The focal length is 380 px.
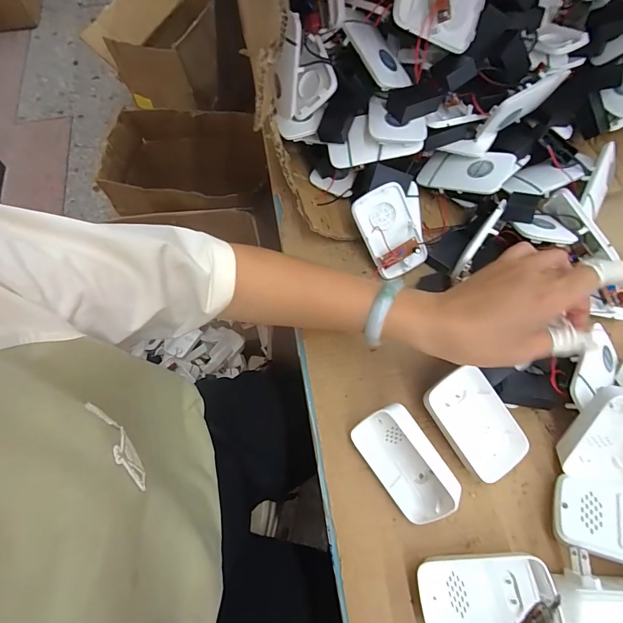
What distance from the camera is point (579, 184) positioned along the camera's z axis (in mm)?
420

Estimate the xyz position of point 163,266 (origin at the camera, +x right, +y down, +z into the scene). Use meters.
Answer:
(-0.111, -0.034, 0.286)

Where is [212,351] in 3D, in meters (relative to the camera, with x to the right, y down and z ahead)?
(-0.274, 0.110, 1.047)

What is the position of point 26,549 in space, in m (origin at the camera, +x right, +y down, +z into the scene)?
(-0.134, 0.112, 0.178)

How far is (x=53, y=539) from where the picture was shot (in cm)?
19.0

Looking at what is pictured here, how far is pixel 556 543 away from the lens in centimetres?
32.8

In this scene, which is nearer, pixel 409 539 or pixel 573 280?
pixel 573 280

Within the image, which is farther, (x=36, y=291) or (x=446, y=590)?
(x=446, y=590)

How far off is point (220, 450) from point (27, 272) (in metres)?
0.43

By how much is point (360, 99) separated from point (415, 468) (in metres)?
0.37

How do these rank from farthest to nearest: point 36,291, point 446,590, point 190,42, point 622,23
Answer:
point 190,42 → point 622,23 → point 446,590 → point 36,291

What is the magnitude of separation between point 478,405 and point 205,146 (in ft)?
3.76

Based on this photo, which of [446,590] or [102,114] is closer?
[446,590]

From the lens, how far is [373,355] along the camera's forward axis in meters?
0.40

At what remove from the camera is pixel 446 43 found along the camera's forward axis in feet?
1.23

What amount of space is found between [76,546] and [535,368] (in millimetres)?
394

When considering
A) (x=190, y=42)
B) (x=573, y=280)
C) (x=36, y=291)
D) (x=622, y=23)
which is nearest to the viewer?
(x=36, y=291)

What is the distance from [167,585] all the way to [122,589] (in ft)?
0.20

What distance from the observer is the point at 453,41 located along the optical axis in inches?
14.84

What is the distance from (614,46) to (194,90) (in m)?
1.25

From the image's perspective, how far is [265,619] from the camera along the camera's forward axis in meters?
0.48

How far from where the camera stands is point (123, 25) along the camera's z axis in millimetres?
1362

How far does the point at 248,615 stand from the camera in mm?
479
